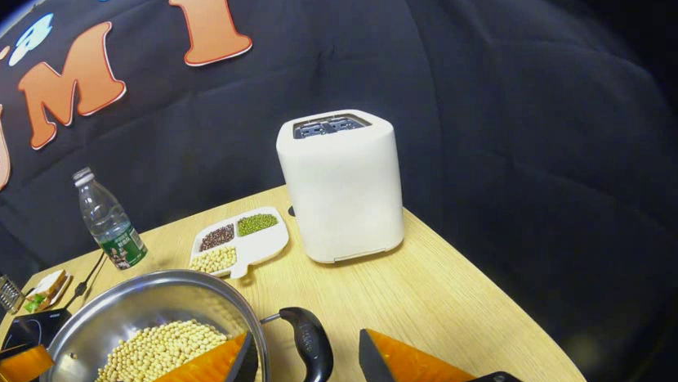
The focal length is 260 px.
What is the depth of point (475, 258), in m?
0.597
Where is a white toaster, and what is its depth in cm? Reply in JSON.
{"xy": [337, 150], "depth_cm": 20.8}
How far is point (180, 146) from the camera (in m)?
0.519
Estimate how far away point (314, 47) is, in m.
0.465
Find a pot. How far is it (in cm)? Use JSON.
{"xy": [171, 295], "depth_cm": 23.7}
